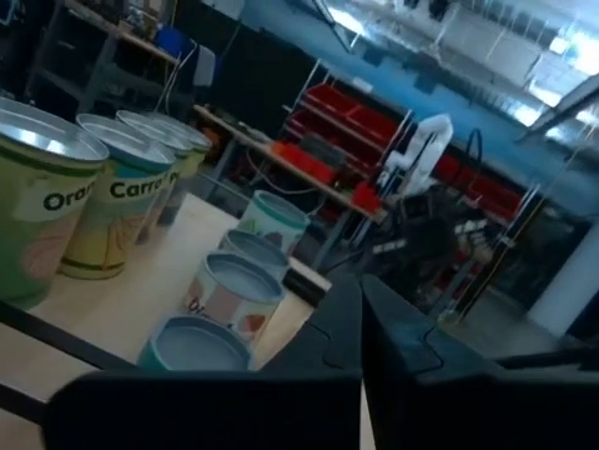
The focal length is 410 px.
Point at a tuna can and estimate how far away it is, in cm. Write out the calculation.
Pixel: (233, 294)
Edge pixels: (196, 275), (272, 313)
Span in the image = sqrt((272 - 196)^2 + (313 - 275)^2) = 85 px
Real span: about 5.7 cm
Distance = focal length * real span / span in the image = 410 * 5.7 / 85 = 27.5 cm
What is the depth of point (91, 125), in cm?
27.1
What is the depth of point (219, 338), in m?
0.260
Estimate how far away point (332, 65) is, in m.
4.351
